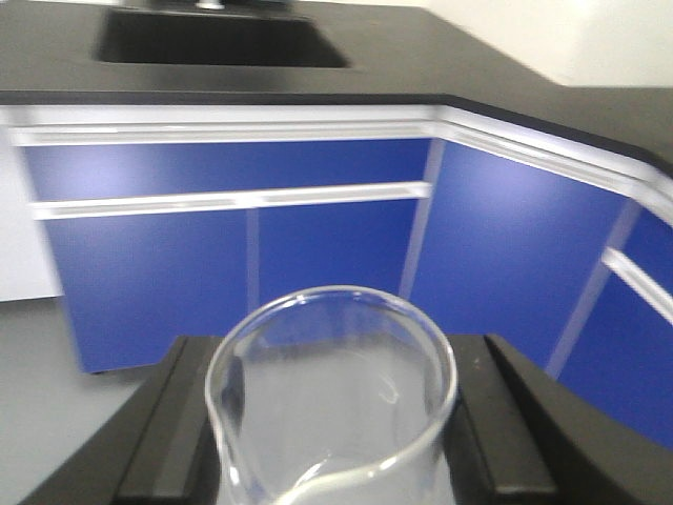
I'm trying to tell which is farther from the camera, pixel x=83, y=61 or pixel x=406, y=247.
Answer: pixel x=406, y=247
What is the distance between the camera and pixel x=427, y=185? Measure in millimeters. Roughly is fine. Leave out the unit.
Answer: 1143
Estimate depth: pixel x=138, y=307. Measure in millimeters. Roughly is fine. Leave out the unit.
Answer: 1119
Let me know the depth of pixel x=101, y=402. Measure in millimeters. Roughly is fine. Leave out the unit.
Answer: 1187
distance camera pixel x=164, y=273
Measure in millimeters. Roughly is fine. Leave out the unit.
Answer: 1088
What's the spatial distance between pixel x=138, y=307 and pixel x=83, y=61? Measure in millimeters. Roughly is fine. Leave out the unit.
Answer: 501
